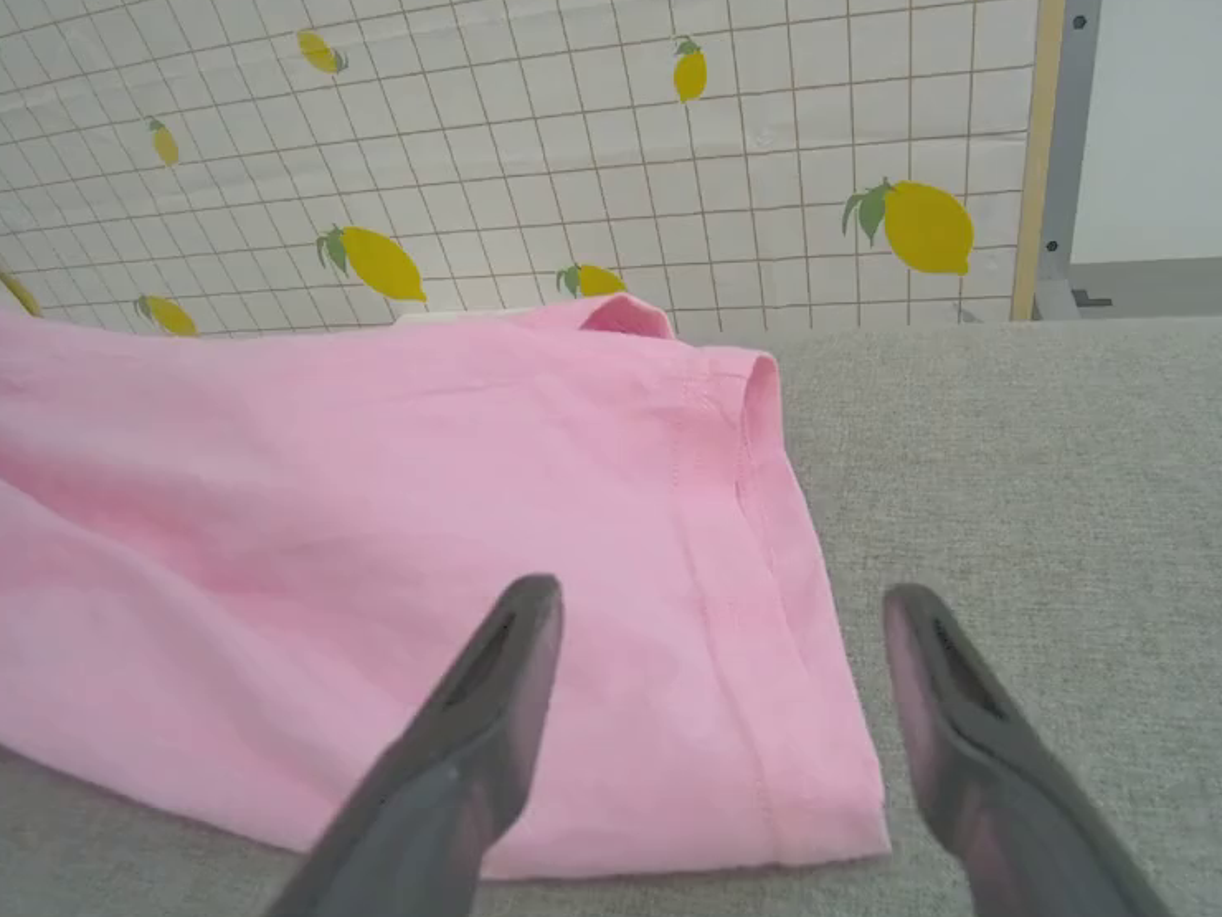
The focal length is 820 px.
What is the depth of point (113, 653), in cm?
19.5
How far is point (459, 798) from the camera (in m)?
0.076
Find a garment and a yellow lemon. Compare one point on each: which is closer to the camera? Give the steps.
Garment: at (139, 552), depth ≈ 21.2 cm
Yellow lemon: at (344, 247), depth ≈ 92.3 cm
Compare the depths: 21.2 < 92.3
Closer to the camera: garment
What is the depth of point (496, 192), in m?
0.838
